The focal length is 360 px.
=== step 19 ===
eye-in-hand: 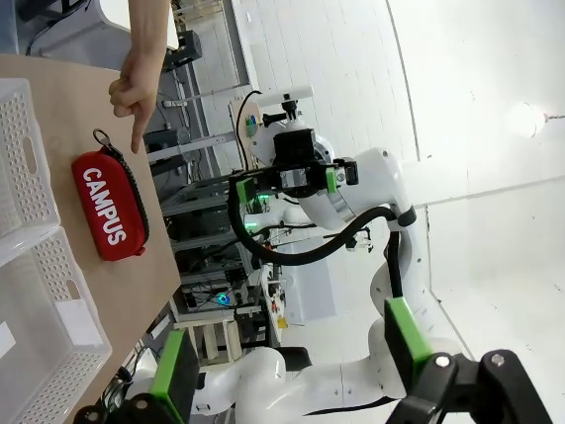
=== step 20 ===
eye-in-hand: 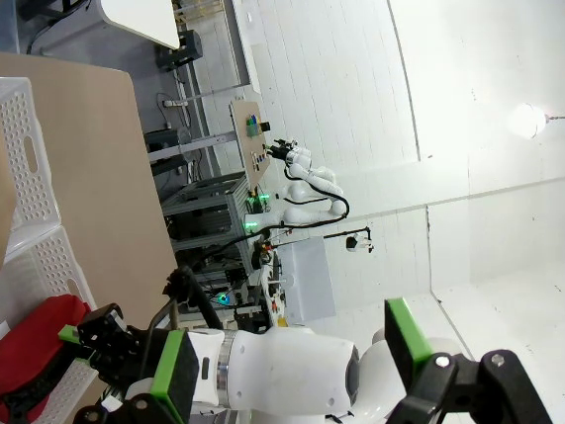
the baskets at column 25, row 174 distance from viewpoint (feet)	1.3
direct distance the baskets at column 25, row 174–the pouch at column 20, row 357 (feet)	0.8
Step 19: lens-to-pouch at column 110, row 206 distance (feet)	2.0
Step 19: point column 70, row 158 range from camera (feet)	1.9
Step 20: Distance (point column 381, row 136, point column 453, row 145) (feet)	3.0
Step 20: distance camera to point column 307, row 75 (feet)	13.0
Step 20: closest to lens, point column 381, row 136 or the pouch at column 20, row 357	pouch at column 20, row 357
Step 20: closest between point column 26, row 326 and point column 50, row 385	point column 50, row 385
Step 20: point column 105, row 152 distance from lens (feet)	2.3
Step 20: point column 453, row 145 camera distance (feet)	13.1
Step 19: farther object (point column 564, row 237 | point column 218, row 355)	point column 564, row 237
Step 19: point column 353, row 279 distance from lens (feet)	14.8
